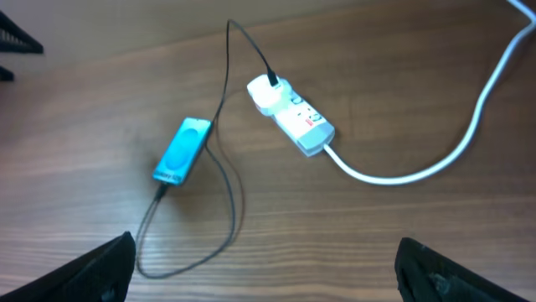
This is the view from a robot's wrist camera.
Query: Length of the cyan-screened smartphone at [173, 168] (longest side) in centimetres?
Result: 14.5 cm
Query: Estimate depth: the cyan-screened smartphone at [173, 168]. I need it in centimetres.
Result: 50.6 cm
